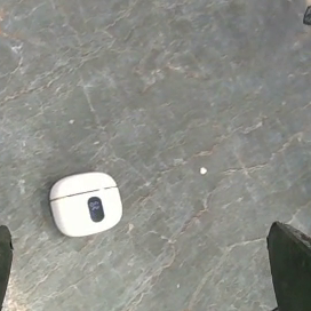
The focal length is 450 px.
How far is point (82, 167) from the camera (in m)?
0.352
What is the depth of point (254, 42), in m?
0.502
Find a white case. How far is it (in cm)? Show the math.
Location: (83, 204)
Opposite edges: (52, 211), (120, 196)
Size in the image = √((120 − 52)² + (211 − 196)²) = 70 px
Physical size ≈ 5.2 cm
Depth = focal length × physical size / size in the image = 450 × 5.2 / 70 = 33.4 cm
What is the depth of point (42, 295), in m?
0.314
